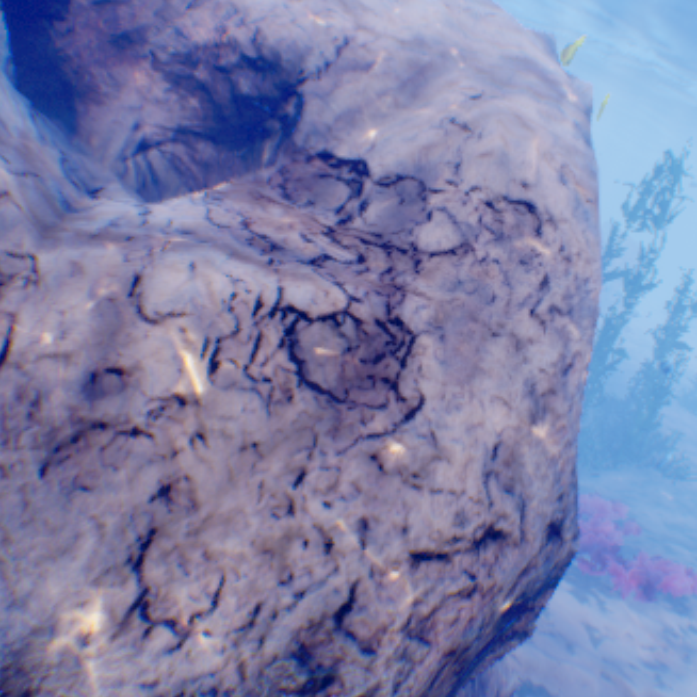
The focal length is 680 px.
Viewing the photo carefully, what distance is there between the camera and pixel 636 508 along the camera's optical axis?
51.6 ft

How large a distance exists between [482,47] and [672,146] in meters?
57.9

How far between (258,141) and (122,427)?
3361mm

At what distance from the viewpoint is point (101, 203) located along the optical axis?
518cm

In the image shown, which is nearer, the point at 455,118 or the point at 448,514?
the point at 448,514

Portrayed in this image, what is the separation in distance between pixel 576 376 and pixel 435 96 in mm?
2616

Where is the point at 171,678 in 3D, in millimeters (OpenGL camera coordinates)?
(-842, -1655, -3890)

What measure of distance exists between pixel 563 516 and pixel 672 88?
36.2 meters

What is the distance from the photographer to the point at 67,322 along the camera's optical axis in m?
4.38

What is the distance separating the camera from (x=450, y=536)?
429cm

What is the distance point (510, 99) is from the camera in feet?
17.8

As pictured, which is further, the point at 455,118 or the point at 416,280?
the point at 455,118

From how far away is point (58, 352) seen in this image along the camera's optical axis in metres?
4.33

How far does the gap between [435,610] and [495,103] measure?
373 cm

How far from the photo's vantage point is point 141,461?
4172 mm

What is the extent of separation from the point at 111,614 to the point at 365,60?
4.45 m

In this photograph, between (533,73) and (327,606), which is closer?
(327,606)

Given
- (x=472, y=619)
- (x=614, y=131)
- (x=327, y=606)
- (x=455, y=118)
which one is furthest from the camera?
(x=614, y=131)

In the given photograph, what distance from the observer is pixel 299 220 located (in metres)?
5.19

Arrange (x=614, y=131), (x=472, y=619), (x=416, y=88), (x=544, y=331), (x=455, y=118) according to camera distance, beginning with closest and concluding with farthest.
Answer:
(x=472, y=619) → (x=544, y=331) → (x=455, y=118) → (x=416, y=88) → (x=614, y=131)

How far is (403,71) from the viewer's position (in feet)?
18.9

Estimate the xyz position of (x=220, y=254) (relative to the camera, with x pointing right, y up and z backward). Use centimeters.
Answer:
(-77, 61, -450)

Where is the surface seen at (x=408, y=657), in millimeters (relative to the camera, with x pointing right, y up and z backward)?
(383, -1756, -4113)
